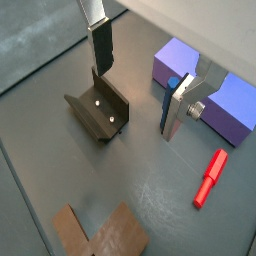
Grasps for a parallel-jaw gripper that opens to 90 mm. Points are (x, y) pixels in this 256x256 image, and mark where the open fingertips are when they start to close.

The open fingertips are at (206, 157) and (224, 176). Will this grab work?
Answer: Yes

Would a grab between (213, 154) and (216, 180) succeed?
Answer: No

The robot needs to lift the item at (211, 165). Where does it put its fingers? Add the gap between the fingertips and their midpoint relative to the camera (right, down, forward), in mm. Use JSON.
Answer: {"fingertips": [[198, 168], [219, 189]], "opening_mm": 44, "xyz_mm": [160, 74, 296]}

